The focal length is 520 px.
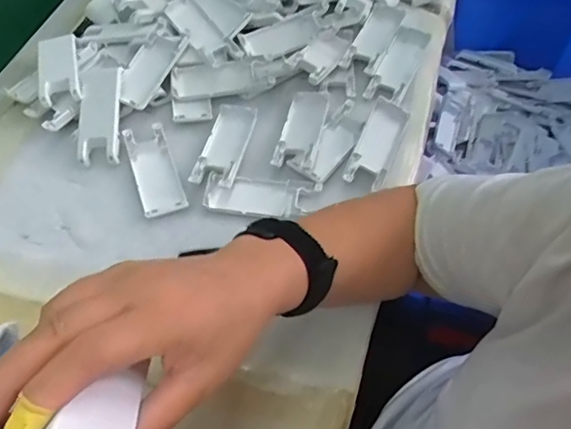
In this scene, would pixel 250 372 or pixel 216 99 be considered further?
pixel 216 99

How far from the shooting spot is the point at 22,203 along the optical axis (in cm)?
47.1

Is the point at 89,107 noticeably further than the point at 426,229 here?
Yes

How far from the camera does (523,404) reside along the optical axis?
271mm

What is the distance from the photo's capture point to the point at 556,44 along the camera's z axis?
2.617ft

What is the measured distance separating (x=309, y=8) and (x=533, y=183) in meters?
0.34

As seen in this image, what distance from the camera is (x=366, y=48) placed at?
55.2cm

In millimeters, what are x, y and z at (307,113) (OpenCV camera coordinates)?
(22, -101, 524)

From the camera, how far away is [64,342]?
224mm

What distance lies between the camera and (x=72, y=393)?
0.705 ft

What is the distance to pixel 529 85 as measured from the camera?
0.84m

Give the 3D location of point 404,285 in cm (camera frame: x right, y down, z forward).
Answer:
(9.0, 5.3, 39.4)

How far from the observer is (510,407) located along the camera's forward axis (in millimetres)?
278

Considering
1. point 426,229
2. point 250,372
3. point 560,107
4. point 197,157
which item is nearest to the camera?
point 426,229

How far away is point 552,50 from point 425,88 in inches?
13.95

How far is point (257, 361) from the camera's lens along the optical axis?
399 mm

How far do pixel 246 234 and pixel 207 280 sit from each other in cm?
6.3

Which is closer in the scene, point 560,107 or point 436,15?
point 436,15

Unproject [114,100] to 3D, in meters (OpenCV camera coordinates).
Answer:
(-0.166, -0.110, 0.504)

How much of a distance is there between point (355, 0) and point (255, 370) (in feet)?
1.38

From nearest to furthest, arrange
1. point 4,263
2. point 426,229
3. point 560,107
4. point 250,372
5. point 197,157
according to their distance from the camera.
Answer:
point 426,229, point 250,372, point 4,263, point 197,157, point 560,107

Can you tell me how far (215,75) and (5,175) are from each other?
0.22m

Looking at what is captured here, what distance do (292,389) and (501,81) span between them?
665 millimetres
